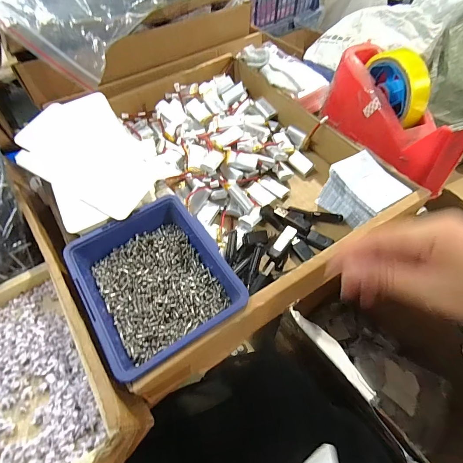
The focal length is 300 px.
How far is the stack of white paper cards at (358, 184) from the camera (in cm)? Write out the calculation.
Opposite edges: (331, 164), (384, 209)
Real size ≈ 8.0 cm
Apparent size = √((384 − 331)² + (209 − 164)²) = 70 px
Depth = focal length × real size / apparent size = 300 × 8.0 / 70 = 34.3 cm
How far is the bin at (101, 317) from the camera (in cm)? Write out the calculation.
Opposite edges: (90, 324), (213, 239)
Real size ≈ 14.0 cm
Apparent size = √((213 − 90)² + (324 − 239)²) = 150 px
Depth = focal length × real size / apparent size = 300 × 14.0 / 150 = 28.0 cm
